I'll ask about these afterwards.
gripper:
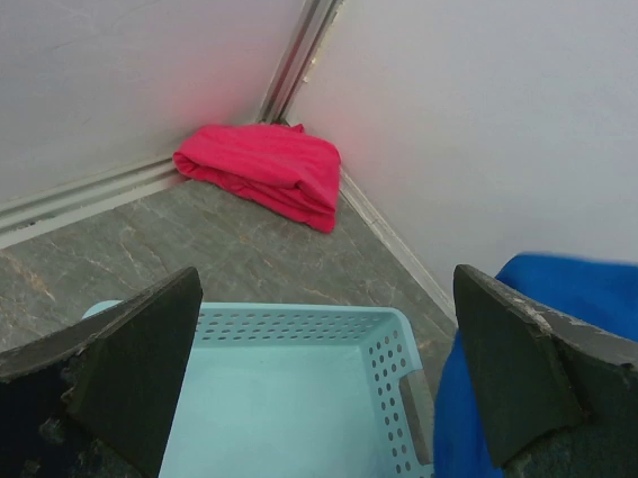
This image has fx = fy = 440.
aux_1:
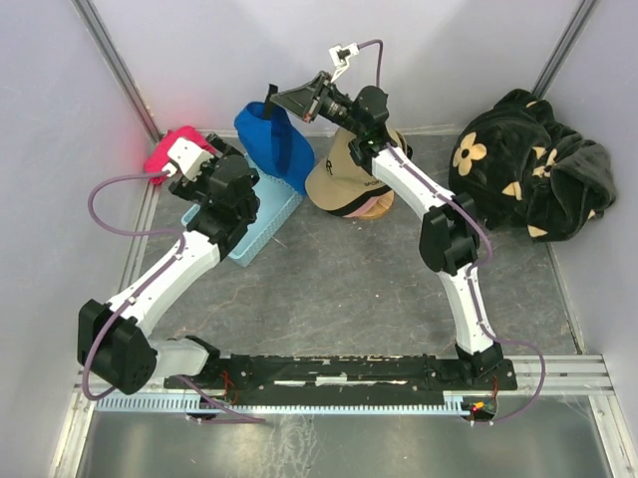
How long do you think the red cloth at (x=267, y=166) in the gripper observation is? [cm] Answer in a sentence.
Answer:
The object referred to as the red cloth at (x=267, y=166) in the gripper observation is roughly 20.4 centimetres long.
